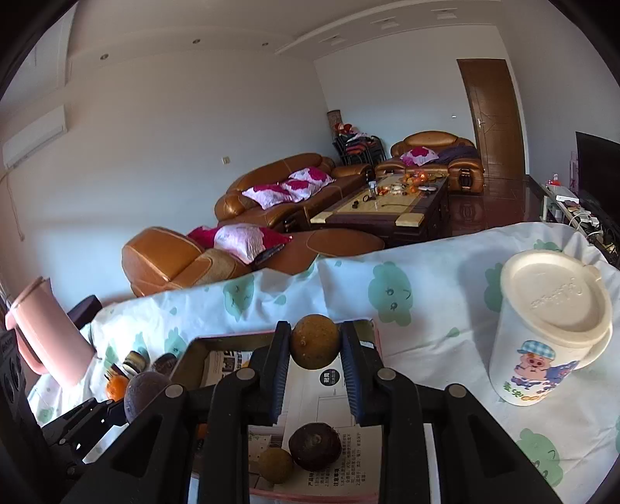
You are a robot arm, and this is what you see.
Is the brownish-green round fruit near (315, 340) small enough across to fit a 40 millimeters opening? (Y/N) Y
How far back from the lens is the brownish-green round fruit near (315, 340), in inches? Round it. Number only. 4
